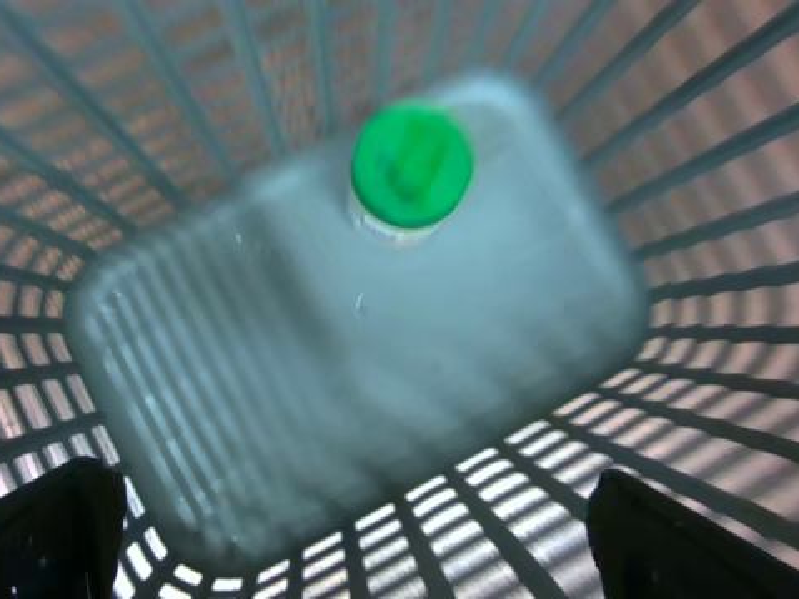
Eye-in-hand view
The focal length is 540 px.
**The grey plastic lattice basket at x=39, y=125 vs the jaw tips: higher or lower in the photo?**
higher

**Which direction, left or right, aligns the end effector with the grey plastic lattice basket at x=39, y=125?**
left

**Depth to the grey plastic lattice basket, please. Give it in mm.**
approx. 222 mm

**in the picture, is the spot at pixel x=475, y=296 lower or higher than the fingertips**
higher

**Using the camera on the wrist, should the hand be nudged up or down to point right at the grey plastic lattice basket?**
up

